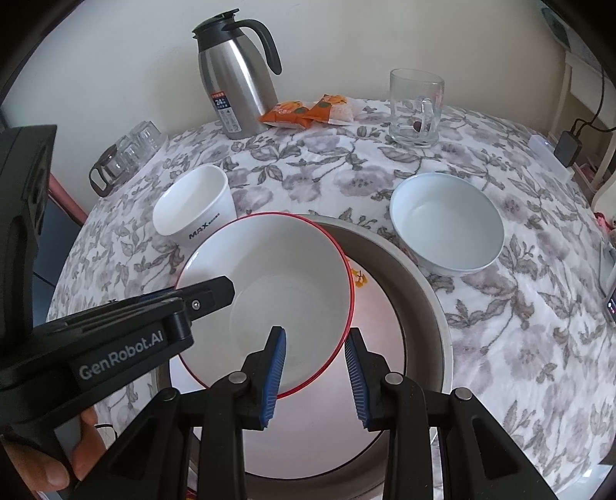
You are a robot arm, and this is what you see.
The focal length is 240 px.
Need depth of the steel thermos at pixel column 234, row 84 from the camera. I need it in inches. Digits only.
12.0
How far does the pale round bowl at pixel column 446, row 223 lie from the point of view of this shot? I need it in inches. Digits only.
8.3
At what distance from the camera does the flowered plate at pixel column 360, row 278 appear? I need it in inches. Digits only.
6.6
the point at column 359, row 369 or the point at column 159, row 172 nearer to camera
point at column 359, row 369
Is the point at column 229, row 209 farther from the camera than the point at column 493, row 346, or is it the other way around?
point at column 229, row 209
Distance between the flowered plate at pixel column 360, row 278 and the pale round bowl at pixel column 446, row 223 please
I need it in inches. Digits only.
4.8
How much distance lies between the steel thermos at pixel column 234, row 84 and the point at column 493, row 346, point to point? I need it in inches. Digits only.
20.7
